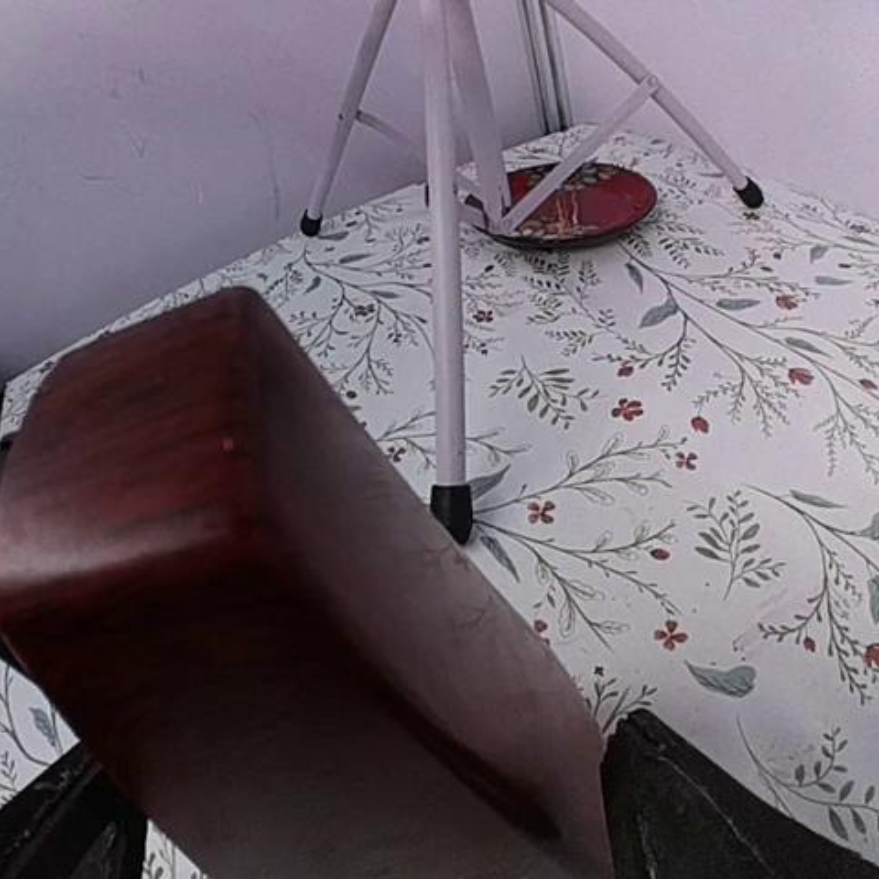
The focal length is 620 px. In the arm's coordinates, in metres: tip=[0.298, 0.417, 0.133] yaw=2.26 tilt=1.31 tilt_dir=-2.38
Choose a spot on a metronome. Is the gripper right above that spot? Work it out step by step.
Metronome: at (273, 605)
Spot straight below the gripper: (375, 754)
Offset right in the image ≈ 0.010 m (measured parallel to the ground, though from here the point appears left of the landing spot)
Offset up in the image ≈ -0.012 m (measured parallel to the ground, though from here the point appears above the landing spot)
Image right, in the arm's axes = (cos(yaw), sin(yaw)) = (cos(2.26), sin(2.26)) = (-0.636, 0.772)
Image up, in the arm's axes = (-sin(yaw), cos(yaw)) = (-0.772, -0.636)
Move = offset right × image right + offset up × image up = 0.010 × (-0.636, 0.772) + (-0.012) × (-0.772, -0.636) = (0.003, 0.015) m
New position = tip + move = (0.298, 0.417) + (0.003, 0.015) = (0.301, 0.432) m
Length of the move = √(0.003² + 0.015²) = 0.015 m
Lined up (within 0.02 m)? 0.015 < 0.02, so yes
